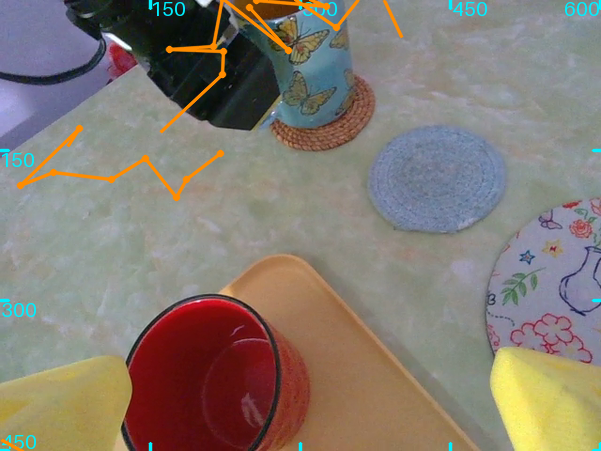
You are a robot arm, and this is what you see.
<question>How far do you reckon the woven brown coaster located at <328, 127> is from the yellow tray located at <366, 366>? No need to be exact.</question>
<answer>22cm</answer>
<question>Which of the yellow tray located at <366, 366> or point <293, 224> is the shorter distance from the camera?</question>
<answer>The yellow tray located at <366, 366></answer>
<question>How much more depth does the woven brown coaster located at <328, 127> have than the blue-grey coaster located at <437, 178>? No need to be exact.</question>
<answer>5cm</answer>
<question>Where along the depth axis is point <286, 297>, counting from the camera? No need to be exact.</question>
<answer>28cm</answer>
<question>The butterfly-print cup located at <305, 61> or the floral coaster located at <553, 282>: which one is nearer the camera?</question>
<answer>The floral coaster</answer>
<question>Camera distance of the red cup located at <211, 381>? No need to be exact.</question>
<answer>26cm</answer>
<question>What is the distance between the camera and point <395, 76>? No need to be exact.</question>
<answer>37cm</answer>
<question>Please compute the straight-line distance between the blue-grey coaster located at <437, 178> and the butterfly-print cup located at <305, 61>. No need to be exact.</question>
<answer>14cm</answer>
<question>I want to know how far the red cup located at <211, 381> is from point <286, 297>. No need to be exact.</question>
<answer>8cm</answer>
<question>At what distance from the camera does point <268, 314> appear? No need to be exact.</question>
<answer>28cm</answer>
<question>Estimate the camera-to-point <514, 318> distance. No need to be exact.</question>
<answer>24cm</answer>
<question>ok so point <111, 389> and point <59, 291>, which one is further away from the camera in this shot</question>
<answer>Point <59, 291></answer>
